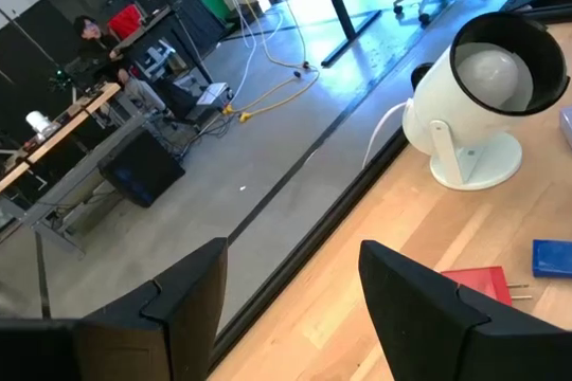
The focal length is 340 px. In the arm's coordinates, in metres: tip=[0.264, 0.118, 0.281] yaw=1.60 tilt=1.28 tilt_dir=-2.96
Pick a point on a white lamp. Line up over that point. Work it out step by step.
White lamp: at (496, 79)
Spot straight below the gripper: below the picture
Offset right in the picture: about 0.181 m
Offset up in the picture: about 0.263 m
Picture right, in the arm's axes = (cos(yaw), sin(yaw)) = (cos(1.60), sin(1.60)) = (-0.029, 1.000)
Picture up, in the arm's axes = (-sin(yaw), cos(yaw)) = (-1.000, -0.029)
Move = offset right * picture right + offset up * picture up = 0.181 * (-0.029, 1.000) + 0.263 * (-1.000, -0.029) = (-0.268, 0.173) m
Goal = tip + move = (0.264, 0.118) + (-0.268, 0.173) = (-0.004, 0.291) m
Length of the move = sqrt((-0.268)^2 + 0.173^2) = 0.319 m
Lined up before moving (within 0.02 m)? 0.319 >= 0.02, so no
